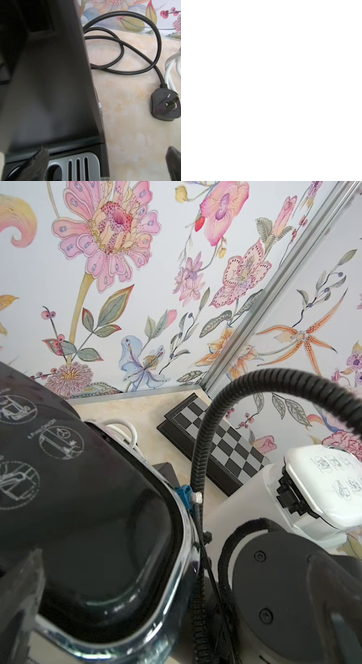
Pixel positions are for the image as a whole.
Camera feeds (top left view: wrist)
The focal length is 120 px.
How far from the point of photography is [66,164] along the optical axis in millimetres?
143

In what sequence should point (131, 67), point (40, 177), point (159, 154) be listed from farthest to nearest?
point (131, 67) > point (159, 154) > point (40, 177)

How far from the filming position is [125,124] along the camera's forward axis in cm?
18.5

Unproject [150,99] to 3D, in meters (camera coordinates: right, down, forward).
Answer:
(0.102, 0.014, 0.189)

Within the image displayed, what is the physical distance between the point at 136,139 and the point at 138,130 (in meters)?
0.014

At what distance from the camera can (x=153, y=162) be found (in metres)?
0.157

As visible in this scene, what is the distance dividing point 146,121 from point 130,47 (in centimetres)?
14.8

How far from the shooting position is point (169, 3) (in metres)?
0.231

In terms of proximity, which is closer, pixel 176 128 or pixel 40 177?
pixel 40 177

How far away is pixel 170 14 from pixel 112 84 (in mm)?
208

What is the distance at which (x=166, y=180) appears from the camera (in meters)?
0.146

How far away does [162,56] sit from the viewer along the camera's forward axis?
0.237m

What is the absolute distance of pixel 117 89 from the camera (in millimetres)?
215

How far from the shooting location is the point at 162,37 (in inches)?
11.49

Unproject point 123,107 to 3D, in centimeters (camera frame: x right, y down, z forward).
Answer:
(5.7, 2.7, 19.8)

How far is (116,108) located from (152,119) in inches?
2.41
